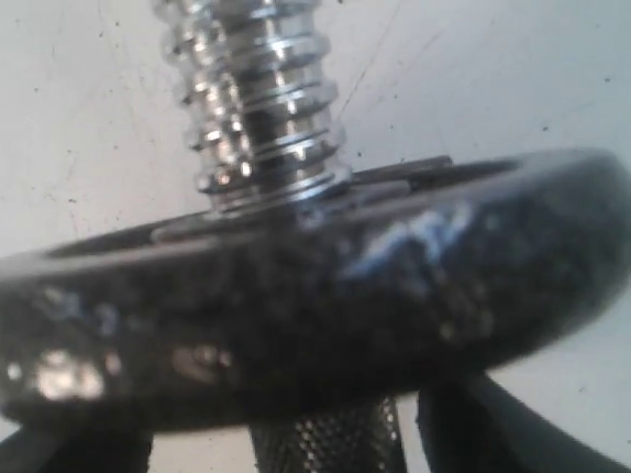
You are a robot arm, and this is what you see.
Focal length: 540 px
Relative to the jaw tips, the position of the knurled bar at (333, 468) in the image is lower.
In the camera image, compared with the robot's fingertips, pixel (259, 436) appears lower.
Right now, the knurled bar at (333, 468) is 3.4 cm from the gripper tips.
